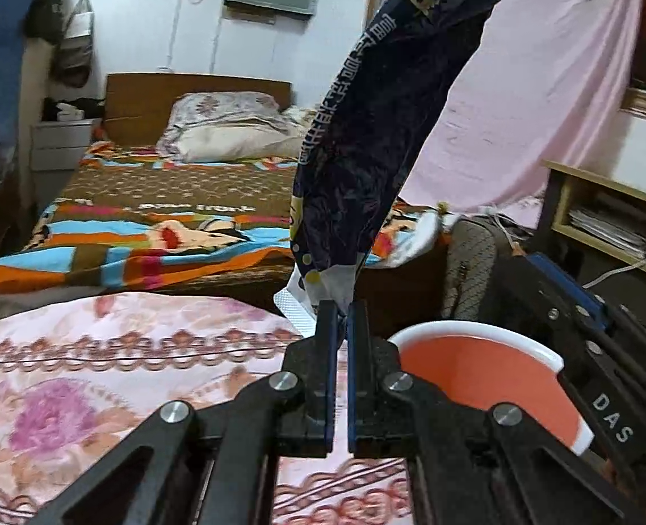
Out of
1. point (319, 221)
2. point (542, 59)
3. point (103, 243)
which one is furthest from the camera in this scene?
point (542, 59)

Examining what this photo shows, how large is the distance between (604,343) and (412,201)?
138.1cm

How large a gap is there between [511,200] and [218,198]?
103.4 cm

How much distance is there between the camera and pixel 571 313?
11.7cm

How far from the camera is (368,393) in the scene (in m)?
0.08

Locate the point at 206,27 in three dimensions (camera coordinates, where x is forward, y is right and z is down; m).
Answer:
(2.009, -0.879, -1.669)

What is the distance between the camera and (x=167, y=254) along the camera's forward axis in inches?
25.73

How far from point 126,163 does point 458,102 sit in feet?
5.41

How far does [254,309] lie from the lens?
0.36m

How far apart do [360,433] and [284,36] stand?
9.423 ft

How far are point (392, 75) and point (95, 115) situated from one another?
249.4 cm

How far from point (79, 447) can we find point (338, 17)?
2505 mm

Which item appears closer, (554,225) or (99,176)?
(554,225)

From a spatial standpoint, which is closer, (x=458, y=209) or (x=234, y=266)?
(x=234, y=266)

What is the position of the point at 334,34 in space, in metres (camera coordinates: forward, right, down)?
(1.995, 0.059, -1.531)

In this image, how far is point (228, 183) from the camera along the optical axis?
141.3 cm

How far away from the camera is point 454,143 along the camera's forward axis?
1.28 metres

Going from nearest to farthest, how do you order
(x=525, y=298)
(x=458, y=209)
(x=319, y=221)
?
(x=319, y=221) < (x=525, y=298) < (x=458, y=209)

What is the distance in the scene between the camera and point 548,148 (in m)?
0.90

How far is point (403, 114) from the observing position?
9.0 cm

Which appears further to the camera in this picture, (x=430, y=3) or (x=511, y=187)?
(x=511, y=187)

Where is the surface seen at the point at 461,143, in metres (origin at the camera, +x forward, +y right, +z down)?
(1.246, 0.549, -0.462)

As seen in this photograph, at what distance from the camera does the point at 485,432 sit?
0.06 meters
